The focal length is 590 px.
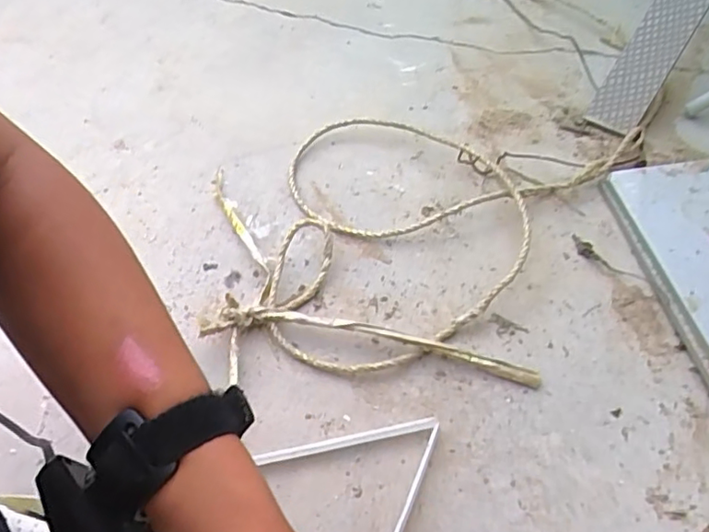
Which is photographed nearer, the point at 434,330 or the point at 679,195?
the point at 434,330

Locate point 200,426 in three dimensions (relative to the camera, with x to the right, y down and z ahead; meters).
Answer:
(-0.067, 0.070, 0.257)

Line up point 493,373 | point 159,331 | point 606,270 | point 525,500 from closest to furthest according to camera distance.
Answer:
point 159,331 < point 525,500 < point 493,373 < point 606,270

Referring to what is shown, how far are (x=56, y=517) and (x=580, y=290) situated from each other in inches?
16.99

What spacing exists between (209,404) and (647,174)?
505 mm

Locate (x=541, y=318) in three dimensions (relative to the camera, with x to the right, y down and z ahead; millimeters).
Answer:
(161, 46, 511)

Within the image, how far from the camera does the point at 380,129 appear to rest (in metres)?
0.655

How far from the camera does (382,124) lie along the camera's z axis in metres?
0.652

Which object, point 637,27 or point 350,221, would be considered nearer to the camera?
point 350,221

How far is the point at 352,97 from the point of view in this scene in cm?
71.3

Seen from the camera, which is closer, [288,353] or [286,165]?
[288,353]

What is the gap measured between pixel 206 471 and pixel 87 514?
7.1 cm

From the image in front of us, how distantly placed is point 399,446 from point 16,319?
0.944ft

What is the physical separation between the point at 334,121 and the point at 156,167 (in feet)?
0.663

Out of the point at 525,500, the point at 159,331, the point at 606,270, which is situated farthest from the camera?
the point at 606,270

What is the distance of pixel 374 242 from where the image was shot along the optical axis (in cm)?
56.8

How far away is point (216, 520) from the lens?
0.773 ft

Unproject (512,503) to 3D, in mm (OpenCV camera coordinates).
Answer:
(113, 170, 424)

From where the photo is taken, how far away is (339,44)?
0.791 meters

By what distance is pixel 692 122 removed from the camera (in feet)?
2.165

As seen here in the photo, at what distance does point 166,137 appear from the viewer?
2.223ft

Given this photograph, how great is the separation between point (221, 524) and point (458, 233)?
0.394 metres

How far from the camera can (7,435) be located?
468mm
